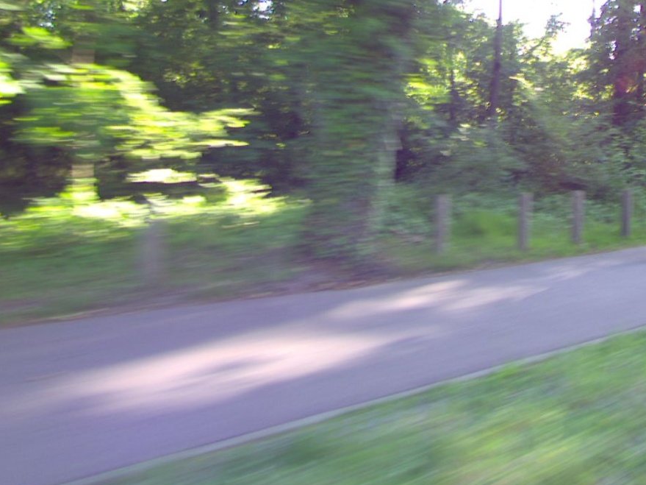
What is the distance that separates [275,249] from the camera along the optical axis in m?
8.40

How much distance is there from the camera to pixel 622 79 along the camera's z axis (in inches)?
1277

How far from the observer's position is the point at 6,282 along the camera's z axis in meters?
6.63

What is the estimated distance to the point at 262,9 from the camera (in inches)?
666

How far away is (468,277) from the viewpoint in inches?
332

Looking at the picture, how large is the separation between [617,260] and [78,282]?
23.6 feet

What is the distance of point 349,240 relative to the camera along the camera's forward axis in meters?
8.09

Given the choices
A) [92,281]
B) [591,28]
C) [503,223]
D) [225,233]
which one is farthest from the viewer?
[591,28]

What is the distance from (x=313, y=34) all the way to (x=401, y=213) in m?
3.94

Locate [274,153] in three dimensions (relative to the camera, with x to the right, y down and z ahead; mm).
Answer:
(-952, -1689, 14333)

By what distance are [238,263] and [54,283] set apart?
192cm

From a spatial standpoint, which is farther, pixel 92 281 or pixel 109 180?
pixel 109 180

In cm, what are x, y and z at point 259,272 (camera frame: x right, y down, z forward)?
(-64, 29, 761)

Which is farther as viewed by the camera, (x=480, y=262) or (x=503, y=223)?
(x=503, y=223)

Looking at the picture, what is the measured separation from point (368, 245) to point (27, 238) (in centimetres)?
359

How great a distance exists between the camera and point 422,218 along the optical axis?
10.6 metres

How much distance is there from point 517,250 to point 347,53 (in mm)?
4015

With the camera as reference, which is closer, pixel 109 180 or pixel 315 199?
pixel 315 199

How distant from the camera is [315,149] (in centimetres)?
810

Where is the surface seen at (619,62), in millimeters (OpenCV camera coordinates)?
(12371, -7156, 29315)

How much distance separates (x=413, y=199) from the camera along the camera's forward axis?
13525mm

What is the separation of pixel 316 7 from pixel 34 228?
383 centimetres

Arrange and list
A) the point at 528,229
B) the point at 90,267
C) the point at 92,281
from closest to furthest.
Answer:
the point at 92,281 → the point at 90,267 → the point at 528,229
